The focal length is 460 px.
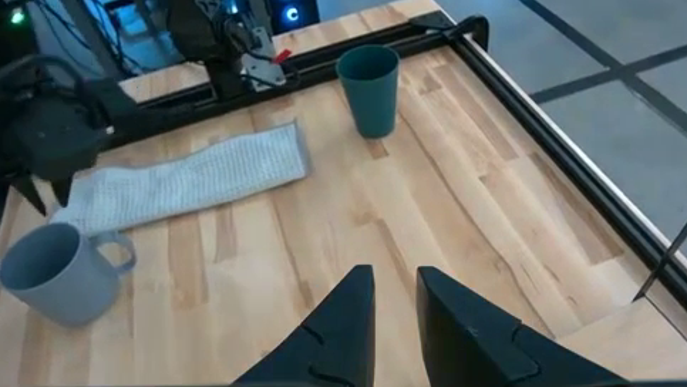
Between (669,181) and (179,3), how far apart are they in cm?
164.0

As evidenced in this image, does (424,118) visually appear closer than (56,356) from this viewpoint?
No

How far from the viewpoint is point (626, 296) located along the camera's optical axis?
449 mm

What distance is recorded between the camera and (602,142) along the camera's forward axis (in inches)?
67.21

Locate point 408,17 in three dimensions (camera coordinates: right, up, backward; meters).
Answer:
(0.118, 0.315, -0.835)

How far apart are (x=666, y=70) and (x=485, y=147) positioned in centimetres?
181.5

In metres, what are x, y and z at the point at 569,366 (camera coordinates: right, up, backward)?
(0.031, -0.024, -0.061)

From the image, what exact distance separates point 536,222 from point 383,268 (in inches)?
7.28

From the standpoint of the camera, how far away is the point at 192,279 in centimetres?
54.8

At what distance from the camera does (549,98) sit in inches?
75.05

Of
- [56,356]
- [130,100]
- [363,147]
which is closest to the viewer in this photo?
[130,100]

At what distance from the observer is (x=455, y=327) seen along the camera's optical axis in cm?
7.9

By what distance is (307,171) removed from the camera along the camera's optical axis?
0.635 meters

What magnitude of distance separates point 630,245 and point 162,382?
0.511 m

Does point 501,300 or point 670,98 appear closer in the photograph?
point 501,300

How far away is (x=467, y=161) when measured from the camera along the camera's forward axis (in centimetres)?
60.3

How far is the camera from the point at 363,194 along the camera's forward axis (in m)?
0.593

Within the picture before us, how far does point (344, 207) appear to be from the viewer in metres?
0.585

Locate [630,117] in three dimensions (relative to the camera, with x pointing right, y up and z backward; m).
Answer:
(1.126, 0.299, -1.766)

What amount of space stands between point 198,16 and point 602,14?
2.291 metres

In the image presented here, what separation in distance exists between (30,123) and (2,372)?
30.4cm

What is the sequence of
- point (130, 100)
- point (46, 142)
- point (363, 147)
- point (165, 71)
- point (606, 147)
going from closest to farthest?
point (46, 142), point (130, 100), point (363, 147), point (165, 71), point (606, 147)

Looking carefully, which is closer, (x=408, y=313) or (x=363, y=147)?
(x=408, y=313)
